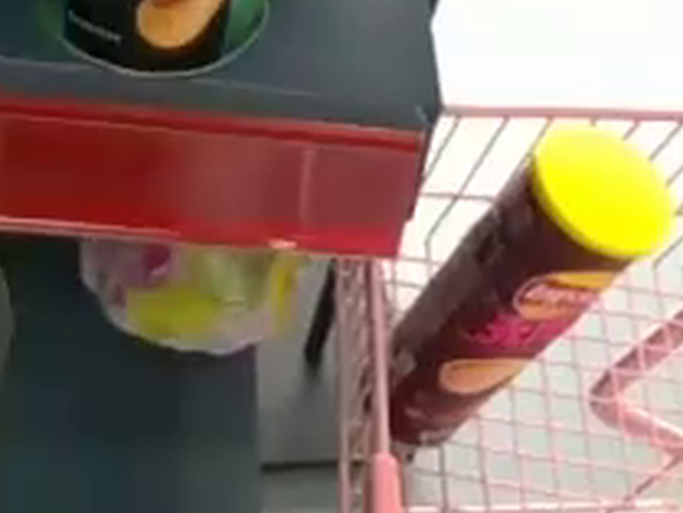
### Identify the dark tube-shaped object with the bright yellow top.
It is a canister that looks like it holds potato chips.

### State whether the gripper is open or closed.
Can't tell; no gripper is visible.

### Which one's further back, the yellow lid located at (x=602, y=191) or point (x=292, y=93)?
The yellow lid located at (x=602, y=191)

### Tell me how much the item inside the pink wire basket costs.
Can't tell from the photo.

